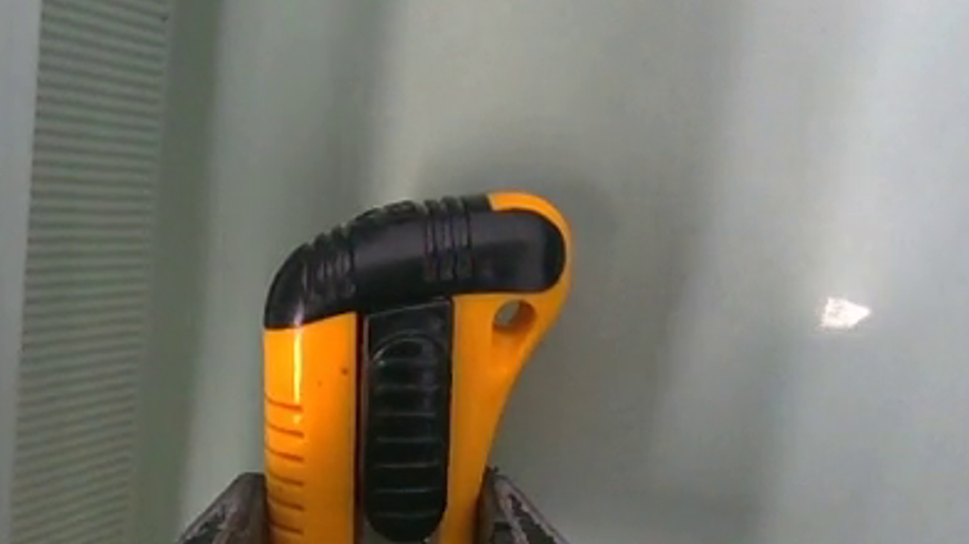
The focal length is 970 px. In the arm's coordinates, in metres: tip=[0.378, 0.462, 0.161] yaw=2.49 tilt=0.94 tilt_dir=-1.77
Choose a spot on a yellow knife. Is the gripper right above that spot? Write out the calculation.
Yellow knife: pixel (391, 478)
Going straight down, the gripper lands at: (378, 493)
Error right in the picture: about 0.014 m
Error up in the picture: about 0.007 m
Picture right, in the arm's axes = (cos(yaw), sin(yaw)) = (cos(2.49), sin(2.49)) = (-0.795, 0.606)
Picture up, in the arm's axes = (-sin(yaw), cos(yaw)) = (-0.606, -0.795)
Move = error right * picture right + error up * picture up = 0.014 * (-0.795, 0.606) + 0.007 * (-0.606, -0.795) = (-0.015, 0.003) m
Goal = tip + move = (0.378, 0.462) + (-0.015, 0.003) = (0.363, 0.465) m
Distance to move = sqrt((-0.015)^2 + 0.003^2) = 0.015 m
Lined up (within 0.02 m)? 0.015 < 0.02, so yes
